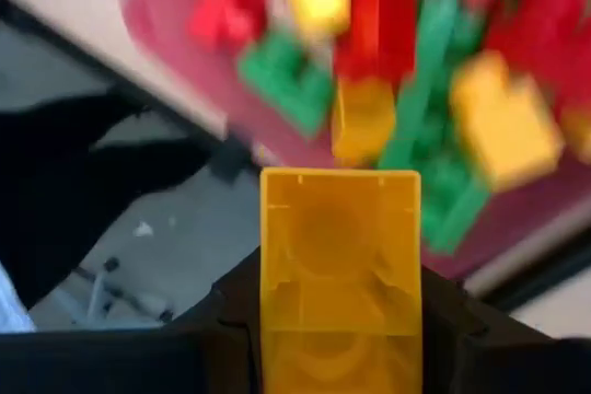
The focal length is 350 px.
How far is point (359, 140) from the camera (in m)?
0.221
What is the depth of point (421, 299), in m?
0.073
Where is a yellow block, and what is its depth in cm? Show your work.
Pixel: (342, 275)
Edges: (259, 280), (420, 280)
Size in pixels = 420 - 259 = 161 px
Actual size ≈ 3.2 cm
Distance from the camera = focal length × actual size / size in pixels = 350 × 3.2 / 161 = 7.0 cm
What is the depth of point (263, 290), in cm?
7.2
